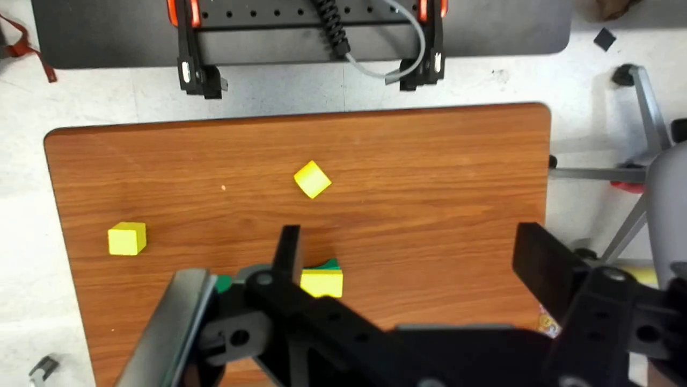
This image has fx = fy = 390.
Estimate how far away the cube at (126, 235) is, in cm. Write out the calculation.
True span ≈ 3.6 cm
Endpoints: (126, 222), (126, 255)
Apparent span = 255 - 222 = 33 px
Distance from the camera = focal length · true span / apparent span = 390 · 3.6 / 33 = 42.5 cm
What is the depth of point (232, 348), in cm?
11.2
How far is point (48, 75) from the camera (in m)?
1.050
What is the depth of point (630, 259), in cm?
139.7
